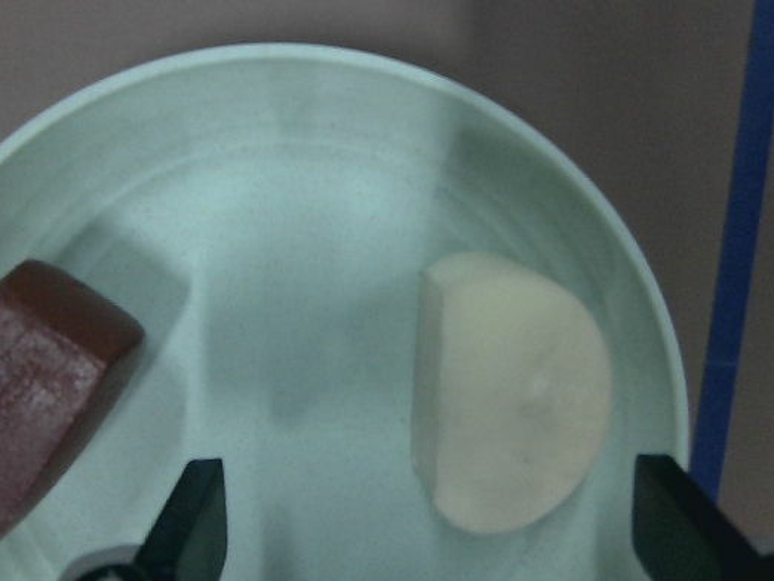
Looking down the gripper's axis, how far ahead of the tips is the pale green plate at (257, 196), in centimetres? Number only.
2.5
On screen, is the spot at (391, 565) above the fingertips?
no
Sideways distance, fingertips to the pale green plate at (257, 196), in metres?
0.042 to the left
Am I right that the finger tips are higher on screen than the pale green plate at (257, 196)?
no
